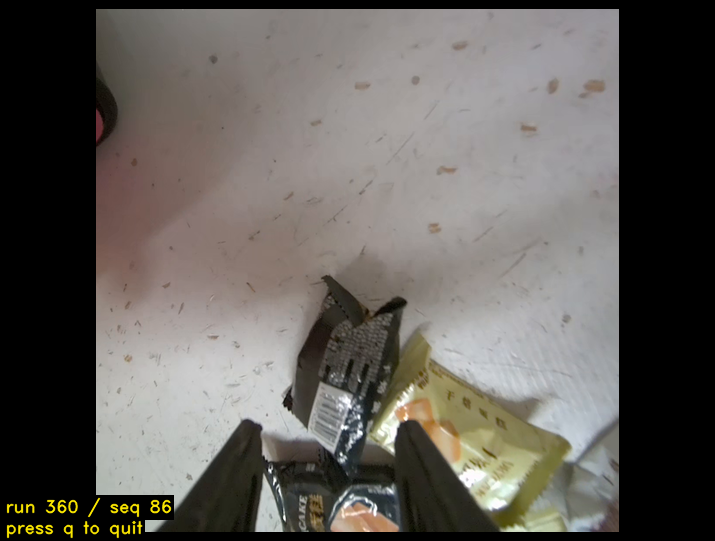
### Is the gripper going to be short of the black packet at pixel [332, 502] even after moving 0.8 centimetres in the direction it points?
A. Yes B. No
A. Yes

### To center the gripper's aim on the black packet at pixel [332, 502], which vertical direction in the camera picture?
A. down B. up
A. down

